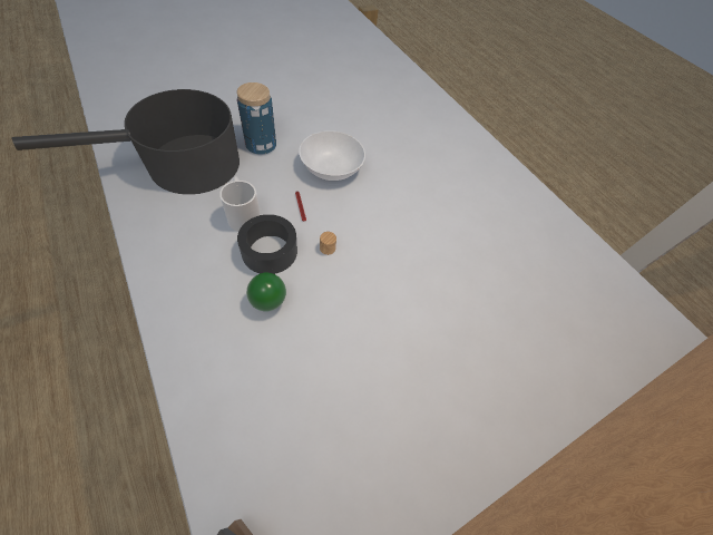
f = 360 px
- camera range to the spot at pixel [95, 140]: 66 cm
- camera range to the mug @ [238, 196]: 73 cm
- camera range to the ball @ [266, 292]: 59 cm
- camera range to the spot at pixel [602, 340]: 67 cm
